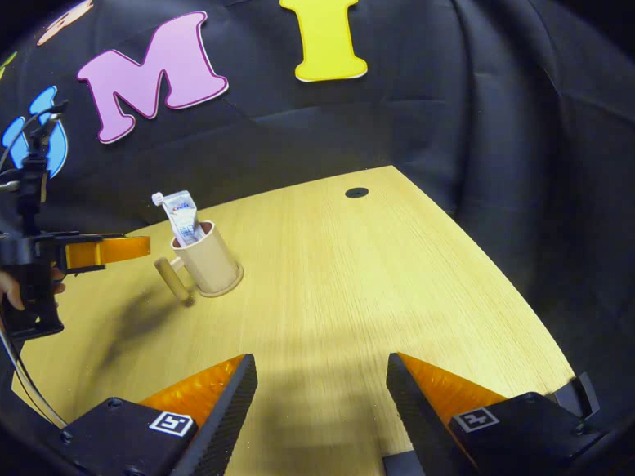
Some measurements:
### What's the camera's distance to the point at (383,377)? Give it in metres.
0.234 metres.

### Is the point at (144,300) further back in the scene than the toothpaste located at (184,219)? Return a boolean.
true

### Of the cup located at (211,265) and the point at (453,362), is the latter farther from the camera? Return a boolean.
false

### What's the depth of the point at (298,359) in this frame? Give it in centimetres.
The point at (298,359) sits about 27.8 centimetres away.

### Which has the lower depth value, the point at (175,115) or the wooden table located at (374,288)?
It's the wooden table located at (374,288).

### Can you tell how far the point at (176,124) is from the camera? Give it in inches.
The depth is 20.0 inches.

